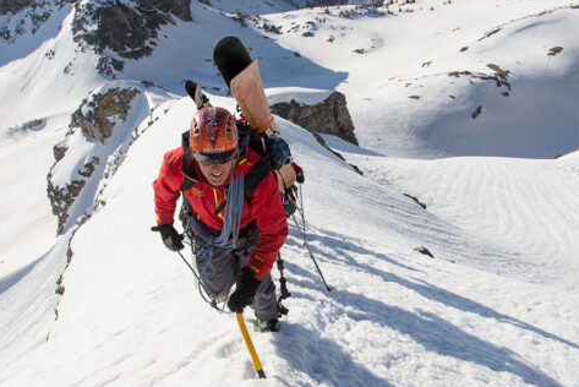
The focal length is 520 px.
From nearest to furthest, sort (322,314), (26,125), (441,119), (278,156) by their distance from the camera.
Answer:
(278,156) → (322,314) → (441,119) → (26,125)

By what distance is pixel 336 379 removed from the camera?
4.96m

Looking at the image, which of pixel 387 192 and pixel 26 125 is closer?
pixel 387 192

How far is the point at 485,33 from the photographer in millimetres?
69844

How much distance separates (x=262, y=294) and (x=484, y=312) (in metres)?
4.31

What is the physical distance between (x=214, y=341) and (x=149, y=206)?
10.2m

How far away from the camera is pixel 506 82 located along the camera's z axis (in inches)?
1913

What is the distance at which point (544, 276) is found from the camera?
13.6m

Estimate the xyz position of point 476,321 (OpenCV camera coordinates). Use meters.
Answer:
(2.75, 1.88, 7.40)

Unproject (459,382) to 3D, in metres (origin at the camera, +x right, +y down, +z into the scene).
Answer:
(1.79, 1.98, 5.26)

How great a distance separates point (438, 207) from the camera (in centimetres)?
2059

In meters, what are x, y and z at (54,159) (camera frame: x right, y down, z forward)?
(-17.55, -2.43, 39.82)

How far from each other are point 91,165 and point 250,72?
27803mm

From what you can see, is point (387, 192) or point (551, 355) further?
point (387, 192)

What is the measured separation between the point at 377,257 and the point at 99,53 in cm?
6085

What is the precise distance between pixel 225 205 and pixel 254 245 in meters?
0.53

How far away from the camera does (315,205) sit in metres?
13.4

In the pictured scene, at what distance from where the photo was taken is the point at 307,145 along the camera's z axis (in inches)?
816

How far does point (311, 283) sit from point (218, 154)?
3.68 meters

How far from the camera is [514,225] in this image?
18.4 m

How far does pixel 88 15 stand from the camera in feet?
222

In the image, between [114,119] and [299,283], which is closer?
[299,283]

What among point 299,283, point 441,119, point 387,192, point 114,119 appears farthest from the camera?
point 441,119
